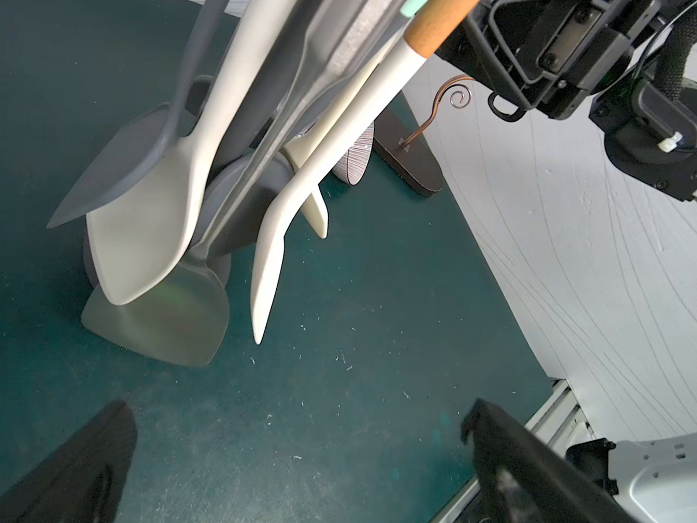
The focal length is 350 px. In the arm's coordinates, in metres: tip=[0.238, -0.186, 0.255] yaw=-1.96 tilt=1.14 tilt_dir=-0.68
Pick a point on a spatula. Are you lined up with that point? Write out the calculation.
Spatula: pixel (272, 247)
Where the gripper would land if it went straight down: (135, 454)
Gap right in the picture: about 0.011 m
Gap up in the picture: about 0.078 m
Picture right, in the arm's axes = (cos(yaw), sin(yaw)) = (cos(-1.96), sin(-1.96)) = (-0.379, -0.925)
Picture up, in the arm's axes = (-sin(yaw), cos(yaw)) = (0.925, -0.379)
Move = gap right * picture right + gap up * picture up = 0.011 * (-0.379, -0.925) + 0.078 * (0.925, -0.379) = (0.068, -0.040) m
Target = tip + move = (0.238, -0.186) + (0.068, -0.040) = (0.306, -0.226) m
Length of the move = sqrt(0.068^2 + (-0.040)^2) = 0.079 m
Lined up (within 0.02 m)? 0.079 >= 0.02, so no
